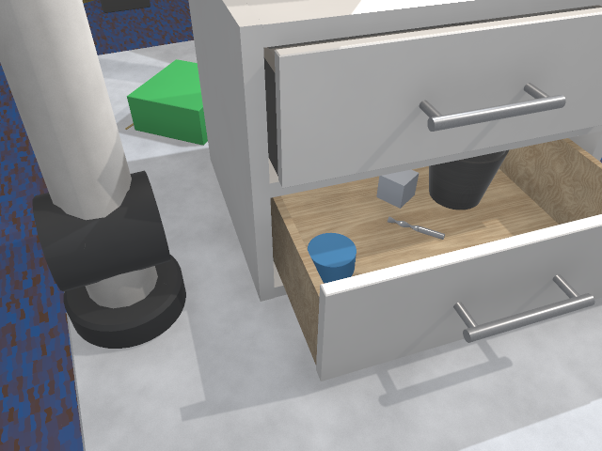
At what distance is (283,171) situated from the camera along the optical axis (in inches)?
16.19

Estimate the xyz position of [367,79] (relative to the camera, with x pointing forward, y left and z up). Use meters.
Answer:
(0.381, -0.050, 0.110)

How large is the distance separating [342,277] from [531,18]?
0.931ft

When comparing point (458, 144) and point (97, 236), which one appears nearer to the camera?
point (97, 236)

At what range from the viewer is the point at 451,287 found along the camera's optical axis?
0.407 m

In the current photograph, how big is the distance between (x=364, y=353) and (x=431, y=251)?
0.174 metres

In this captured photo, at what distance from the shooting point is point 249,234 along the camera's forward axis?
49.6 cm

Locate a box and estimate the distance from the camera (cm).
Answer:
[171, 104], 71.8 cm

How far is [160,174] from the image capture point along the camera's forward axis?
691 millimetres

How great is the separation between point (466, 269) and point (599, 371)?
0.624 feet

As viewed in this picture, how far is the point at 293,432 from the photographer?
42.2 cm

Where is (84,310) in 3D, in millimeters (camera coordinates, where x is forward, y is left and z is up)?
(472, 202, -79)

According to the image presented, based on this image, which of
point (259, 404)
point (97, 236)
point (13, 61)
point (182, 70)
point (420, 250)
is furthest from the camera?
point (182, 70)

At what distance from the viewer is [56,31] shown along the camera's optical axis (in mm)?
346

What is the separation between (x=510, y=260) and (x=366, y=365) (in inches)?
5.92

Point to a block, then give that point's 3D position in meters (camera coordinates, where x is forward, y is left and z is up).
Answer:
[397, 187], at (0.596, -0.114, 0.045)

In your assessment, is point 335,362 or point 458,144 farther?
point 458,144

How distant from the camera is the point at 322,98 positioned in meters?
0.378

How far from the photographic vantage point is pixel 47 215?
0.405 metres
